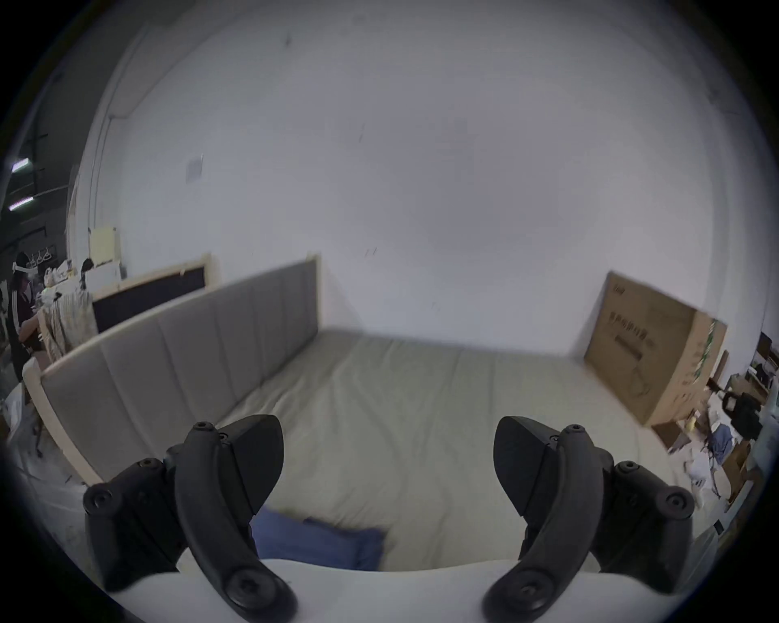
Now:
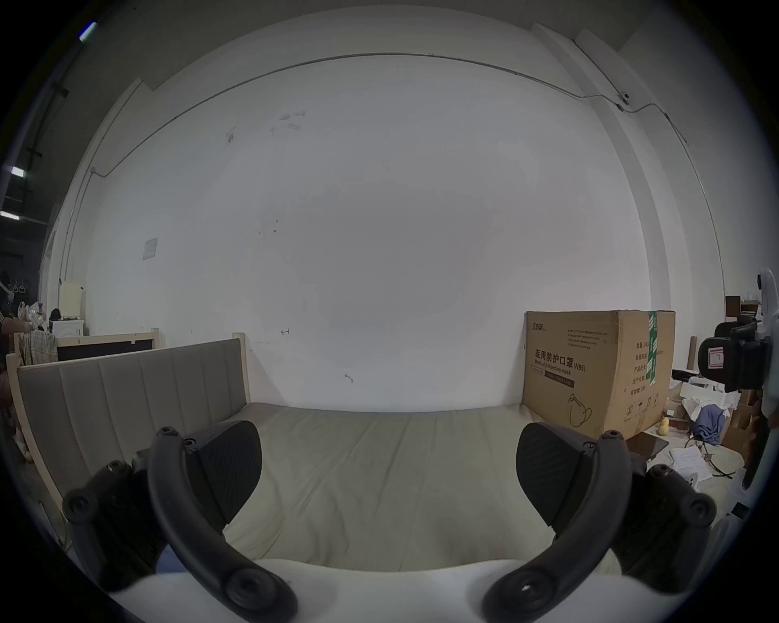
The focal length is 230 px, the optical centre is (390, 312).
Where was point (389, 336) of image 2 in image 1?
[485, 269]
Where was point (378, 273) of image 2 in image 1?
[481, 201]
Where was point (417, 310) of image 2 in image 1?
[516, 247]
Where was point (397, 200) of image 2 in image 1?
[505, 127]
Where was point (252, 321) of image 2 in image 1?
[330, 241]
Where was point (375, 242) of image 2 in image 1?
[480, 167]
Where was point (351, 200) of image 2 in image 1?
[453, 117]
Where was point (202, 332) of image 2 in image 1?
[266, 253]
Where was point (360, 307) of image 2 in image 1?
[458, 235]
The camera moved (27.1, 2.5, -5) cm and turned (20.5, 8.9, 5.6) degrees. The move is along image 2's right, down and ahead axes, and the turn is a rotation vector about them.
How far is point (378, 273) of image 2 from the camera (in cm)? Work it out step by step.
Match in image 1: (481, 201)
Lens distortion: too large to triangulate
Depth by eye ≈ 110.2 cm
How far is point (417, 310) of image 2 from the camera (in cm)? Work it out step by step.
Match in image 1: (516, 247)
Lens distortion: too large to triangulate
Depth by eye ≈ 109.8 cm
